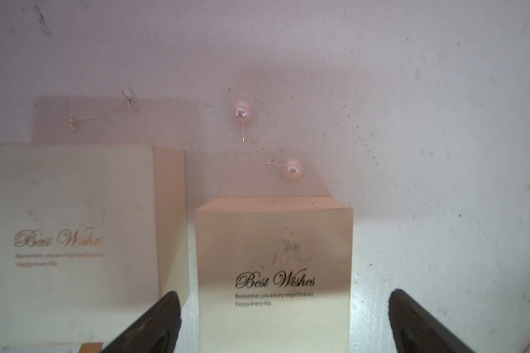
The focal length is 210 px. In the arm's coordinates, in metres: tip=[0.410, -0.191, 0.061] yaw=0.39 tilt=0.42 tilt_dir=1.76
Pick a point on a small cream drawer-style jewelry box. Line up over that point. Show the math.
Small cream drawer-style jewelry box: pixel (274, 261)
Spot straight below the gripper: (278, 285)
Gap right in the picture ~ -0.002 m
Gap up in the picture ~ 0.013 m
Picture right, in the arm's axes = (cos(yaw), sin(yaw)) = (cos(0.39), sin(0.39)) = (0.925, 0.380)
Picture up, in the arm's axes = (-sin(yaw), cos(yaw)) = (-0.380, 0.925)
Move = gap right * picture right + gap up * picture up = -0.002 * (0.925, 0.380) + 0.013 * (-0.380, 0.925) = (-0.007, 0.011) m
New position = tip + move = (0.410, -0.191) + (-0.007, 0.011) = (0.403, -0.180) m
Length of the move = sqrt((-0.007)**2 + 0.011**2) = 0.013 m
Lined up already (within 0.02 m)? 0.013 < 0.02, so yes
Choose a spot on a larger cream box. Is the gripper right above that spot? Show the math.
Larger cream box: pixel (66, 228)
Spot straight below the gripper: (278, 285)
Gap right in the picture ~ -0.100 m
Gap up in the picture ~ 0.031 m
Picture right, in the arm's axes = (cos(yaw), sin(yaw)) = (cos(0.39), sin(0.39)) = (0.925, 0.380)
Picture up, in the arm's axes = (-sin(yaw), cos(yaw)) = (-0.380, 0.925)
Move = gap right * picture right + gap up * picture up = -0.100 * (0.925, 0.380) + 0.031 * (-0.380, 0.925) = (-0.104, -0.009) m
New position = tip + move = (0.410, -0.191) + (-0.104, -0.009) = (0.306, -0.200) m
Length of the move = sqrt((-0.104)**2 + (-0.009)**2) = 0.104 m
Lined up (within 0.02 m)? 0.104 >= 0.02, so no
